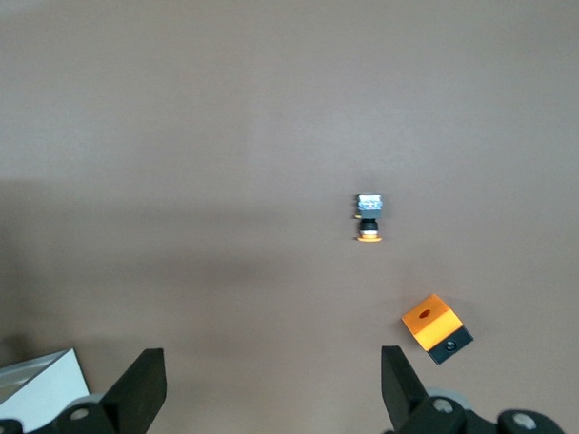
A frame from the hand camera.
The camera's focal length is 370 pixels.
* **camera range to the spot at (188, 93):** 59.9 centimetres.
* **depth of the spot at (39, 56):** 60.2 centimetres.
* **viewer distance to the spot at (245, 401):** 66.7 centimetres.
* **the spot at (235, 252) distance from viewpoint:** 63.1 centimetres.
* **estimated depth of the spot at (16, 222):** 63.9 centimetres.
